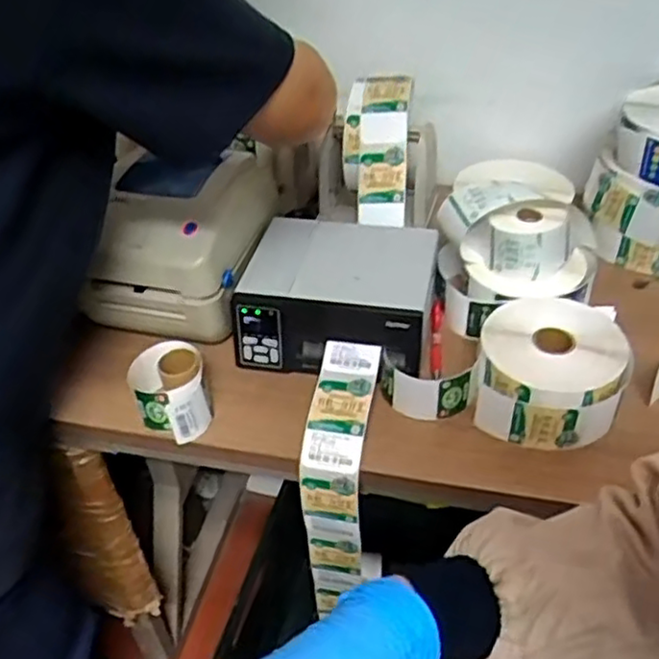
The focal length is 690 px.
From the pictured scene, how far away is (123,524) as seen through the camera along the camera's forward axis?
0.998 metres

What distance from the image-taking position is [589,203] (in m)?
0.907

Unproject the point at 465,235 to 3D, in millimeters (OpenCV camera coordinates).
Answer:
(162, -112, 821)

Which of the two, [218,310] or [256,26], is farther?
[218,310]

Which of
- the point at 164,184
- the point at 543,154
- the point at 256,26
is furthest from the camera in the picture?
the point at 543,154

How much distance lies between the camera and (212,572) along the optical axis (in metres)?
1.605

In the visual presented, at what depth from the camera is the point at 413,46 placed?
828 millimetres

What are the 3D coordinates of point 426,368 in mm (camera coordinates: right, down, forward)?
(117, 47, 836)

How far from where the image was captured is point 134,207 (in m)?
0.796

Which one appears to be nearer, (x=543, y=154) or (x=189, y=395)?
(x=189, y=395)

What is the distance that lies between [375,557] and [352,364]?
2.530 feet

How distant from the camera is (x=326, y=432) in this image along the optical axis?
0.735m

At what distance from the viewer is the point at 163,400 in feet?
2.432

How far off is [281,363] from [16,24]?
1.540 feet

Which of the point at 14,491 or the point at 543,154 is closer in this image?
the point at 14,491

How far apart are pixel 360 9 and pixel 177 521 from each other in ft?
3.103

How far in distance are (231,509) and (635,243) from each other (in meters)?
1.091

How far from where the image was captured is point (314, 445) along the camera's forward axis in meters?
0.733

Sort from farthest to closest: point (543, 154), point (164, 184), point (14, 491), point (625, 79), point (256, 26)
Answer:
point (543, 154) > point (164, 184) > point (625, 79) > point (14, 491) > point (256, 26)

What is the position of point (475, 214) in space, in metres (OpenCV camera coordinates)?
(0.169, -0.133, 0.798)

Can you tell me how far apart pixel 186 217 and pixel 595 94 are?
46.9 cm

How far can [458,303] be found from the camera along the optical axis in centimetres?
83.6

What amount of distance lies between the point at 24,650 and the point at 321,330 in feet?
1.608
